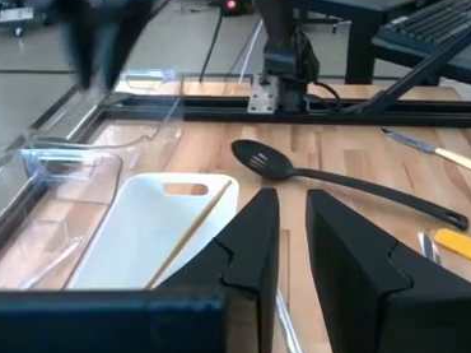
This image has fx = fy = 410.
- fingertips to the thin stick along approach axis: 33.4 centimetres.
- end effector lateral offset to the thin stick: 6.0 centimetres left.
